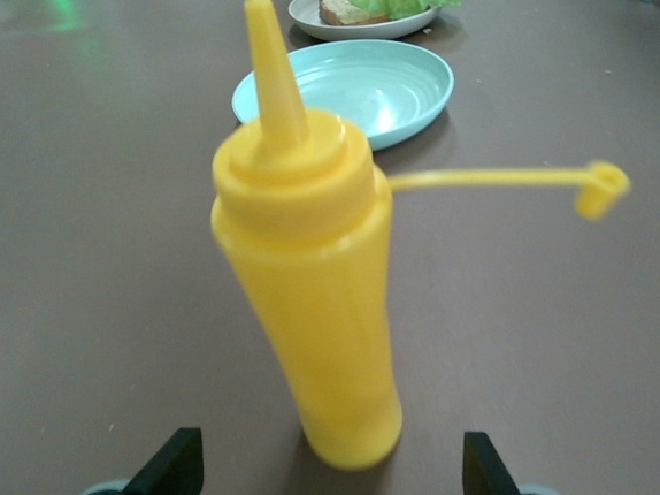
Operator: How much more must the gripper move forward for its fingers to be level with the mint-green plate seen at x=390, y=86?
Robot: 293 millimeters.
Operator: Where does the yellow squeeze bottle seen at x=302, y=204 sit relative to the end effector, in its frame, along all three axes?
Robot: 3 millimeters left, 83 millimeters up, 64 millimeters back.
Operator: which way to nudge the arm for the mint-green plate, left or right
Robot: Right.
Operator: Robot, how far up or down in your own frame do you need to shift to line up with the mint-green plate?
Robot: 213 millimeters up.
